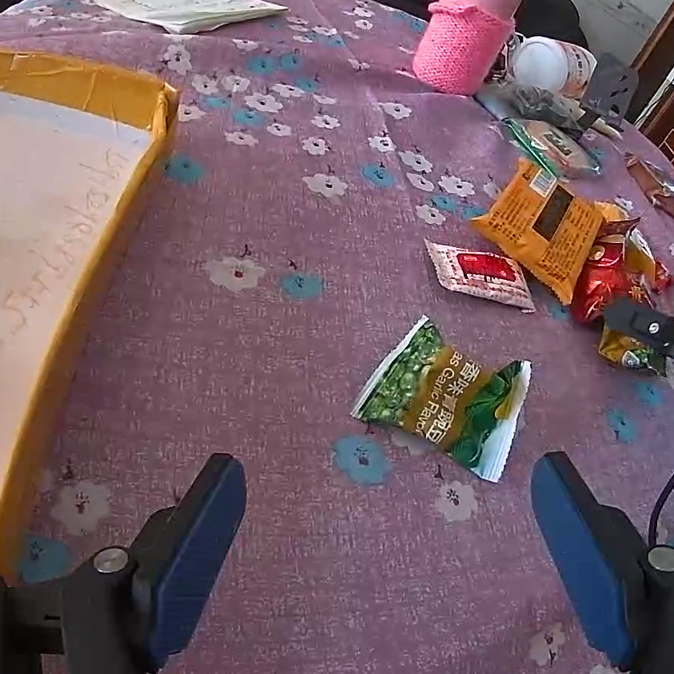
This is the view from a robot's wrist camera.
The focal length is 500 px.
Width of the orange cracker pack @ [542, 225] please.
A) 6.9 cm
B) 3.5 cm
A) 6.9 cm
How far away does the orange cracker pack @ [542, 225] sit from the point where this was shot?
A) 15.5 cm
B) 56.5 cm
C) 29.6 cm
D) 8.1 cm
C) 29.6 cm
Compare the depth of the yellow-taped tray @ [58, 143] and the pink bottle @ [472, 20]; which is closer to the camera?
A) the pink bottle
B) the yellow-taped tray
B) the yellow-taped tray
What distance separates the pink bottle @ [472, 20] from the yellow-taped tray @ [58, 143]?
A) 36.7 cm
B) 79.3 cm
A) 36.7 cm
